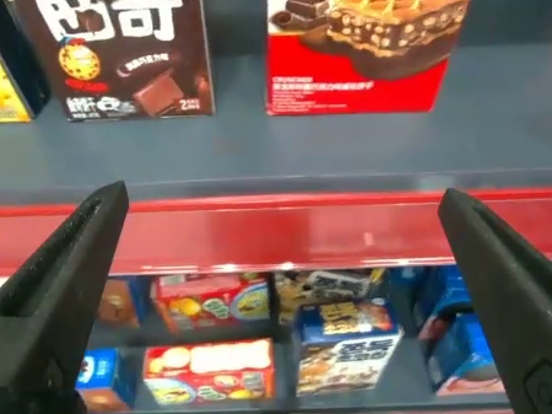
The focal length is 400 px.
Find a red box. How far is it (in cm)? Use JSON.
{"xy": [358, 47], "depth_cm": 21.1}
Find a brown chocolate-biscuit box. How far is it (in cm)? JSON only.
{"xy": [119, 44], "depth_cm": 21.5}
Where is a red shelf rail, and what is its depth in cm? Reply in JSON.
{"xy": [277, 231], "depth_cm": 21.4}
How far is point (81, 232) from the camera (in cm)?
10.0
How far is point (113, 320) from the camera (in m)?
0.600
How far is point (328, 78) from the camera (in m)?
0.226
